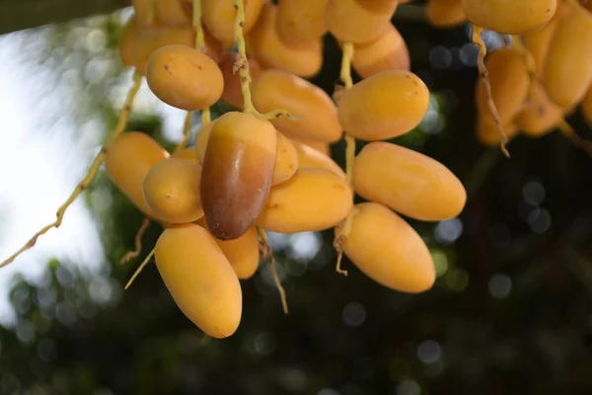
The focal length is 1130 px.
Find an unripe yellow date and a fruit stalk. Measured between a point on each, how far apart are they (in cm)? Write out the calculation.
Unripe yellow date: at (237, 173), depth ≈ 32.0 cm
Fruit stalk: at (347, 157), depth ≈ 36.9 cm
Gap in the image plane ≈ 3.4 cm
Depth gap = 36.9 - 32.0 = 4.9 cm
Distance = √(gap in the image plane² + depth gap²) = √(3.4² + 4.9²) = 6.0 cm
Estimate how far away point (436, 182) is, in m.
0.359
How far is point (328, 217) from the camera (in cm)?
34.8
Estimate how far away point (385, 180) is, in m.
0.360
